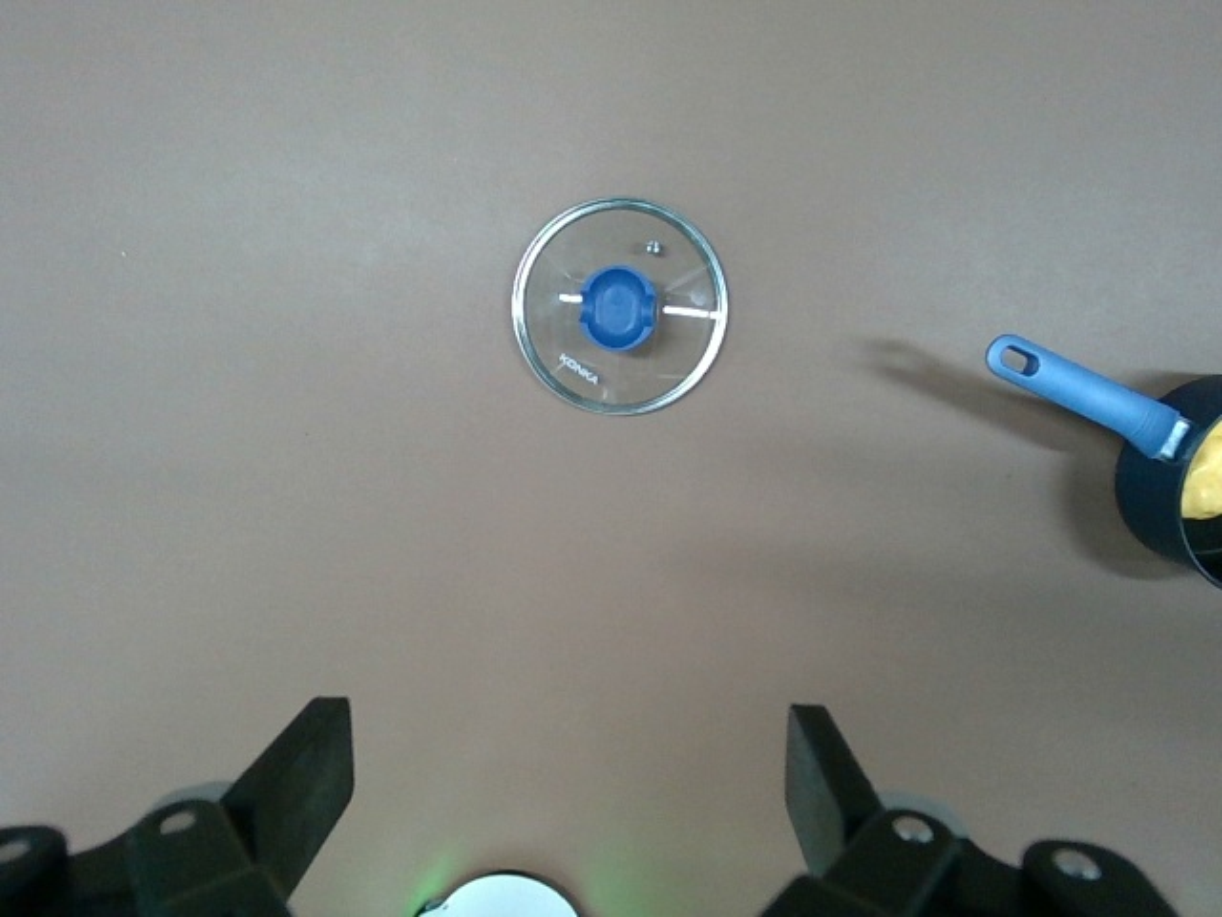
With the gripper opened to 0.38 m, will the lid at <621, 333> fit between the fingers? yes
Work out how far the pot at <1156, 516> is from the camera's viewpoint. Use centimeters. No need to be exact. Approximately 56 cm.
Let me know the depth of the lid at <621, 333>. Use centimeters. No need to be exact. Roughly 55 cm.
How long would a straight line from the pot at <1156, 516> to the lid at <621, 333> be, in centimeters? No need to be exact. About 43 cm apart.
